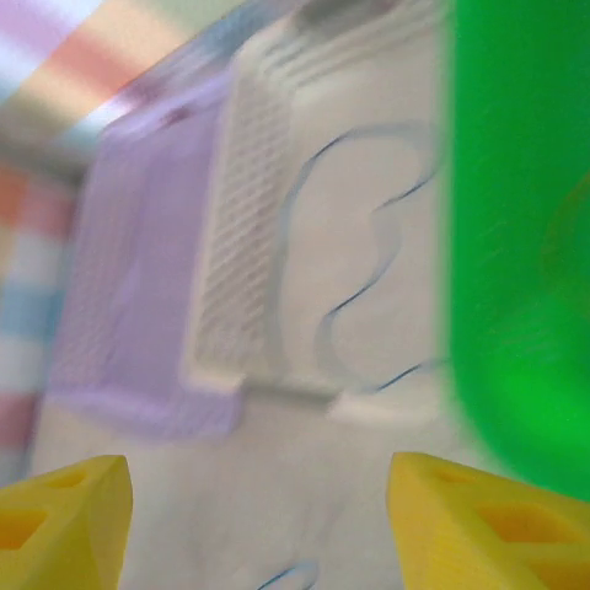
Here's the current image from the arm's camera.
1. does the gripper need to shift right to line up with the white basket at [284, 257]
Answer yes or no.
Yes.
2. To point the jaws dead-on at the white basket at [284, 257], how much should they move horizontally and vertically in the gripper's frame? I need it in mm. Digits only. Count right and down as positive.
28, 90
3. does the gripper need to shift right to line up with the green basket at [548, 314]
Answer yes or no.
Yes.
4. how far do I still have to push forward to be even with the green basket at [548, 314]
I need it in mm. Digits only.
159
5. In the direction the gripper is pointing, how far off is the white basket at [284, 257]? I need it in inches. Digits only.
13.5
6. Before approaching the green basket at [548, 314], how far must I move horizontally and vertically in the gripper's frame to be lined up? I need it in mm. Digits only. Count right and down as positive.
158, 49
